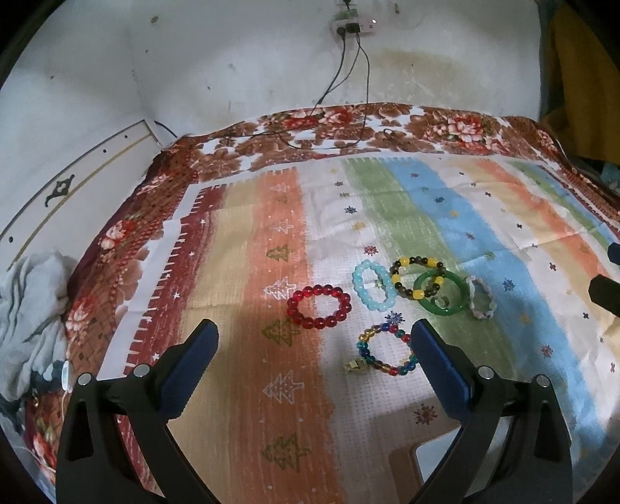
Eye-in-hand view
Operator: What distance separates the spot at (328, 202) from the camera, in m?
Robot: It's roughly 0.455 m from the lens.
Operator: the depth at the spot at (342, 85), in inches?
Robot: Approximately 31.8 in.
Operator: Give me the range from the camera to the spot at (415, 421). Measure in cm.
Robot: Roughly 17.1 cm from the viewpoint.
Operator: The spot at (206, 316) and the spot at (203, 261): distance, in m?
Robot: My estimate is 0.118 m.
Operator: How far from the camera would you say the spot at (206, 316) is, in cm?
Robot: Around 28.7 cm.
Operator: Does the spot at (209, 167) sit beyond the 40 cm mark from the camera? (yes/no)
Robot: yes
